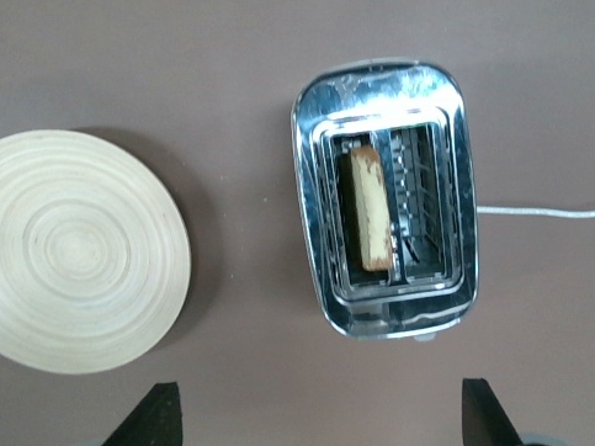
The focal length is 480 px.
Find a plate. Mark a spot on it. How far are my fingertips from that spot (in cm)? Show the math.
Where the fingertips would meet: pixel (322, 388), depth ~ 16.4 cm
Plate: pixel (73, 243), depth ~ 58.1 cm
Ahead = object depth - fingertip depth = 58.1 - 16.4 = 41.7 cm
Right of the fingertips ~ -33.4 cm
Down from the fingertips ~ -2.5 cm
Total distance = sqrt(ahead**2 + right**2 + down**2) = sqrt(41.7**2 + (-33.4)**2 + (-2.5)**2) = 53.5 cm
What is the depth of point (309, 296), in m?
0.624
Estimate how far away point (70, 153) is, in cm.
55.2
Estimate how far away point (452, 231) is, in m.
0.432
